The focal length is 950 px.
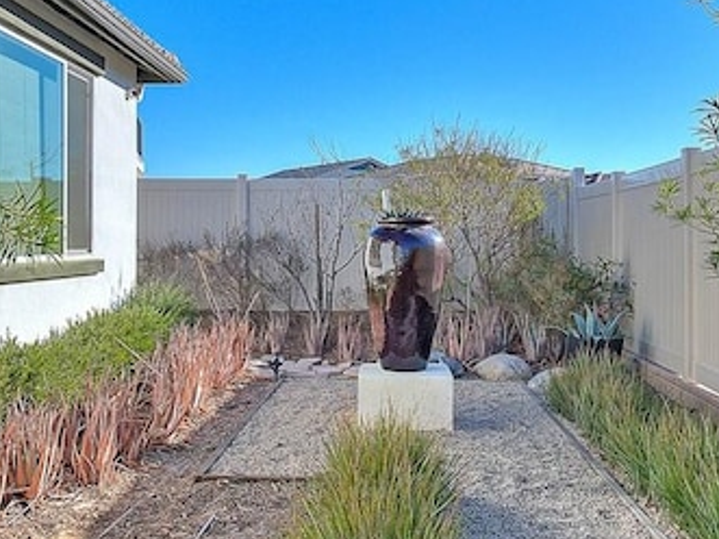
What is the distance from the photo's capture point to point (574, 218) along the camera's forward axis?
11.4 metres

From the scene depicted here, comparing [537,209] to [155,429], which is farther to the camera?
[537,209]

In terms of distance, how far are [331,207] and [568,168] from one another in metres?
3.82

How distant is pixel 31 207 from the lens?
8.12 ft

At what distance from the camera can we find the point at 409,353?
692 cm

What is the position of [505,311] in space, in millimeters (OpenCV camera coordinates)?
(1699, 494, 10944)

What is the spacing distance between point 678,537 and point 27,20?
5561 mm

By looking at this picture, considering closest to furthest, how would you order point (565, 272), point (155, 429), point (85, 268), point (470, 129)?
1. point (155, 429)
2. point (85, 268)
3. point (565, 272)
4. point (470, 129)

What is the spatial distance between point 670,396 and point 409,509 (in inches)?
187

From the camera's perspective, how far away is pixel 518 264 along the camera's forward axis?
35.9 ft

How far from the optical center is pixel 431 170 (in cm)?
1170

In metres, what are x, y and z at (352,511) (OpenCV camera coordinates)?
(-0.02, 0.88, 3.42)

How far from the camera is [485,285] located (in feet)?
37.5

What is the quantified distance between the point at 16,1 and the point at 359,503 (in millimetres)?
4877

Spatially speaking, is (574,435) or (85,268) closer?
(574,435)

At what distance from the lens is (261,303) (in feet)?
41.3

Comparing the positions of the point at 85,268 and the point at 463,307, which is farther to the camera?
the point at 463,307

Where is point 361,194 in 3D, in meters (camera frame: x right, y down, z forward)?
(0.04, -1.01, 12.93)

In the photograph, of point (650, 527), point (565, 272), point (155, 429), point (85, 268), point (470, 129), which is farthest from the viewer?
point (470, 129)

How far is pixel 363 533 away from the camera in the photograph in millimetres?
3234

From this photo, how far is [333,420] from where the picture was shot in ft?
23.7

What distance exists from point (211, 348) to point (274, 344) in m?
2.51

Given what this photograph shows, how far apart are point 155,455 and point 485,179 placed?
6424 mm
